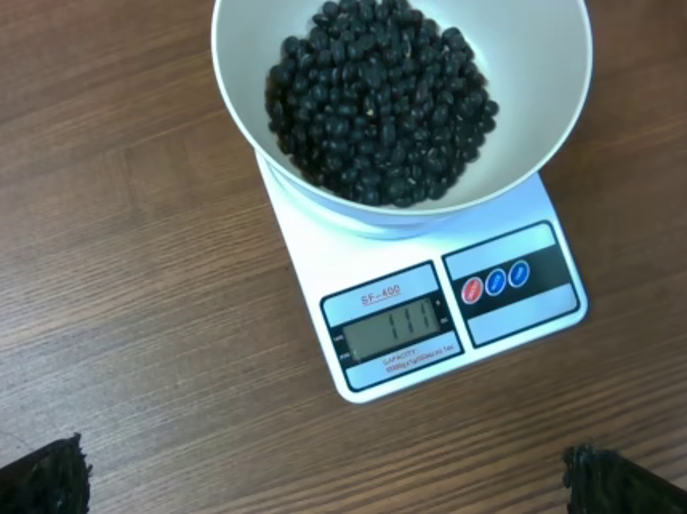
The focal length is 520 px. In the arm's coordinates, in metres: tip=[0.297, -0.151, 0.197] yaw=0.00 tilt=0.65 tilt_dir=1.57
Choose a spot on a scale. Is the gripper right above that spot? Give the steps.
Scale: at (437, 295)
Going straight down, the gripper lands at: (338, 417)
Gap right in the picture ≈ 0.055 m
Gap up in the picture ≈ 0.068 m
Picture right, in the arm's axes = (cos(yaw), sin(yaw)) = (cos(0.00), sin(0.00)) = (1.000, 0.000)
Picture up, in the arm's axes = (-sin(yaw), cos(yaw)) = (0.000, 1.000)
Move = gap right × picture right + gap up × picture up = 0.055 × (1.000, 0.000) + 0.068 × (0.000, 1.000) = (0.055, 0.068) m
Target = tip + move = (0.297, -0.151) + (0.055, 0.068) = (0.352, -0.083) m
Distance to move = √(0.055² + 0.068²) = 0.087 m
Lined up (within 0.02 m)? 0.087 ≥ 0.02, so no
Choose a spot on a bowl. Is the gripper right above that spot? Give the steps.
Bowl: at (526, 32)
Going straight down, the gripper lands at: (338, 417)
Gap right in the picture ≈ 0.095 m
Gap up in the picture ≈ 0.196 m
Picture right, in the arm's axes = (cos(yaw), sin(yaw)) = (cos(0.00), sin(0.00)) = (1.000, 0.000)
Picture up, in the arm's axes = (-sin(yaw), cos(yaw)) = (0.000, 1.000)
Move = gap right × picture right + gap up × picture up = 0.095 × (1.000, 0.000) + 0.196 × (0.000, 1.000) = (0.095, 0.196) m
Target = tip + move = (0.297, -0.151) + (0.095, 0.196) = (0.392, 0.045) m
Distance to move = √(0.095² + 0.196²) = 0.218 m
Lined up (within 0.02 m)? 0.218 ≥ 0.02, so no
